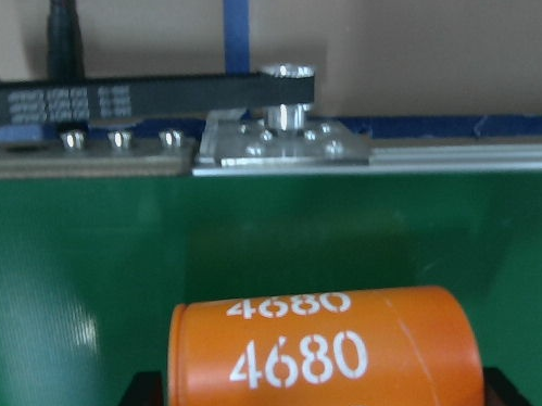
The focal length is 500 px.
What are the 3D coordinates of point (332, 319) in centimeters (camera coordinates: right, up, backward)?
(1.7, -3.2, -13.6)

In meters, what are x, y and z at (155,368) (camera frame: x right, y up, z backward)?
(-0.038, -0.055, -0.169)

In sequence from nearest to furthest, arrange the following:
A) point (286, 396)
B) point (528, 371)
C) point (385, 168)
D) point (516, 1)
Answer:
point (286, 396) < point (385, 168) < point (528, 371) < point (516, 1)

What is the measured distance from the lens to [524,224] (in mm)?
163

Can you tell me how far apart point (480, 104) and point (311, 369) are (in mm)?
150

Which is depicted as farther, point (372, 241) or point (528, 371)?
point (528, 371)

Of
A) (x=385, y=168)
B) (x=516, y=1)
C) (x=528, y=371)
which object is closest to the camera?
(x=385, y=168)

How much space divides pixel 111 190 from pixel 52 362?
0.209 ft

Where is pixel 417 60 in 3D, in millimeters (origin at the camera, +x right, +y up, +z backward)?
(62, 60, -211)

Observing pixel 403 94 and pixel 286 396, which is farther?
pixel 403 94

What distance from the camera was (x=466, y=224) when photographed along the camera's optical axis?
0.528 ft

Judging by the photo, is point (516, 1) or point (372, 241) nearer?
point (372, 241)

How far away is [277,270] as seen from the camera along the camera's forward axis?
6.34 inches

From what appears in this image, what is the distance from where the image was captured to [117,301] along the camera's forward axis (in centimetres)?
16.0

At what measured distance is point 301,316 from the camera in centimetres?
13.7

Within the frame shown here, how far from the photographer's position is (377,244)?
16.1 centimetres

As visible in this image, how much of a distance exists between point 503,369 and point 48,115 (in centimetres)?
17.5

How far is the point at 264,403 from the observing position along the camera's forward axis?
0.412 feet

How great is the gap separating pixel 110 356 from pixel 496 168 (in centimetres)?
13.8

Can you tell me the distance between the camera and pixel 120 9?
196 mm

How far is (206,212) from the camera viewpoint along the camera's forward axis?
0.500ft

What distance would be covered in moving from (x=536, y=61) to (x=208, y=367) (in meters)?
0.188

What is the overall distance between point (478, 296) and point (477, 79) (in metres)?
0.098
